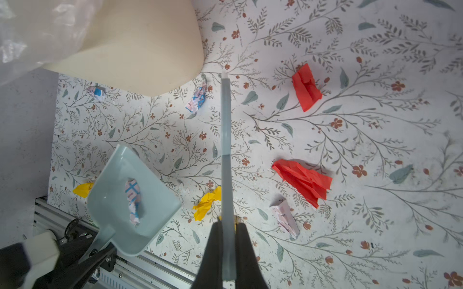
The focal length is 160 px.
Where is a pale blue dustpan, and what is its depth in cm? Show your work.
Location: (131, 238)
Opposite edges: (90, 193), (149, 243)
Apparent span = √((149 - 90)² + (243 - 193)²) = 77 px
True span ≈ 12.1 cm
Distance = focal length × true span / apparent span = 160 × 12.1 / 77 = 25.1 cm
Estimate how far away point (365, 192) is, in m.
0.246
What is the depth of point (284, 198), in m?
0.286
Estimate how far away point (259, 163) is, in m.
0.302
